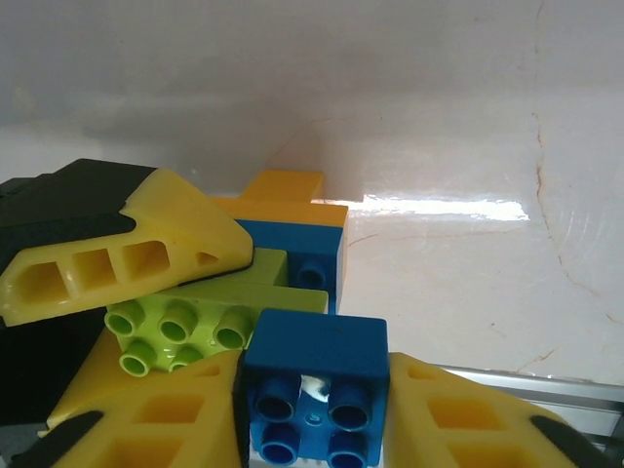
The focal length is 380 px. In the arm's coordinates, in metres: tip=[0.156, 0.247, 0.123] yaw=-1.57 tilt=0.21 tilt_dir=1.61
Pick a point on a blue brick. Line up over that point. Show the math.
Blue brick: at (315, 370)
Spot straight below the gripper: (315, 371)
Gap right in the picture ≈ 0.002 m
Gap up in the picture ≈ 0.010 m
Picture right, in the arm's axes = (cos(yaw), sin(yaw)) = (cos(-1.57), sin(-1.57)) = (0.001, -1.000)
Picture up, in the arm's axes = (-sin(yaw), cos(yaw)) = (1.000, 0.001)
Move = gap right × picture right + gap up × picture up = 0.002 × (0.001, -1.000) + 0.010 × (1.000, 0.001) = (0.010, -0.002) m
Goal = tip + move = (0.156, 0.247) + (0.010, -0.002) = (0.166, 0.245) m
Length of the move = √(0.010² + (-0.002)²) = 0.010 m
Already lined up (within 0.02 m)? 0.010 < 0.02, so yes
